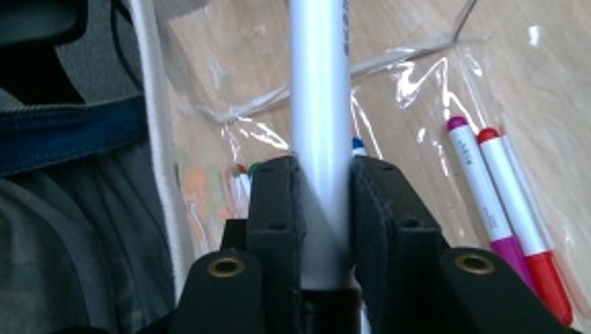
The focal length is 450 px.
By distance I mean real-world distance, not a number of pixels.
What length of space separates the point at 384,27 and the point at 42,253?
299 millimetres

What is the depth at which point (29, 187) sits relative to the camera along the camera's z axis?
32.2 cm

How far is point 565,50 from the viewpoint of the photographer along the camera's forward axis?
338mm

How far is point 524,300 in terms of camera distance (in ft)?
0.206

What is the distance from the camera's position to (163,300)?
13.13 inches

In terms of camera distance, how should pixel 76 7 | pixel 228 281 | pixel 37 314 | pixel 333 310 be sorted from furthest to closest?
pixel 76 7 → pixel 37 314 → pixel 333 310 → pixel 228 281

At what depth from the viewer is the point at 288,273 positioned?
77 millimetres

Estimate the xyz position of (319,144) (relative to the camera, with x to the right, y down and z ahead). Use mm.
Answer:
(6, -6, 118)

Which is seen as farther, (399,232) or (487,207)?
(487,207)

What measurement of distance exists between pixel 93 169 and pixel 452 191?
0.955 feet

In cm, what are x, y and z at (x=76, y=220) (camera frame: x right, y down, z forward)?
(-15.9, 3.9, 32.0)

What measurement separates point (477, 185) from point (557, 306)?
0.288 ft

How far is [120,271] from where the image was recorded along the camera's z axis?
1.070 ft

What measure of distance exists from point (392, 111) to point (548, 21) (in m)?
0.141

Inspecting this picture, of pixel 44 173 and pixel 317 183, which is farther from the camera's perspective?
pixel 44 173

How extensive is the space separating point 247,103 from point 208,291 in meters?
0.285

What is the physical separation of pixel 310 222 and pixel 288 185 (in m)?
0.022

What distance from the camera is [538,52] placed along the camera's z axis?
0.338 metres

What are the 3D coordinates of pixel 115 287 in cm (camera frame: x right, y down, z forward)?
(-12.9, 8.7, 31.6)

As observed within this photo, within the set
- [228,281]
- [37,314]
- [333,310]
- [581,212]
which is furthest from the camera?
[581,212]

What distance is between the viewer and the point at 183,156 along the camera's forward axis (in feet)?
1.096

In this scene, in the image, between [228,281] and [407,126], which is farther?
[407,126]

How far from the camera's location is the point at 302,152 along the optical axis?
4.75 inches
